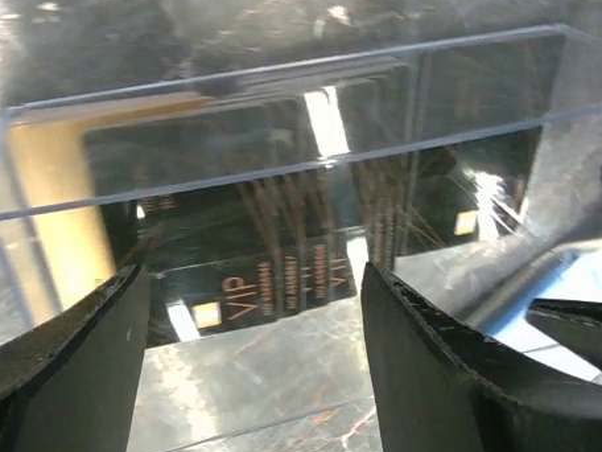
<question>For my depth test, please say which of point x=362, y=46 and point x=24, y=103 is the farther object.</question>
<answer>Point x=362, y=46.</answer>
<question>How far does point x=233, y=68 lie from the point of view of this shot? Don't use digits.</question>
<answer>Seven inches.</answer>
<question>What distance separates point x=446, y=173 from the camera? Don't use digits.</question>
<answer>Nine inches.</answer>
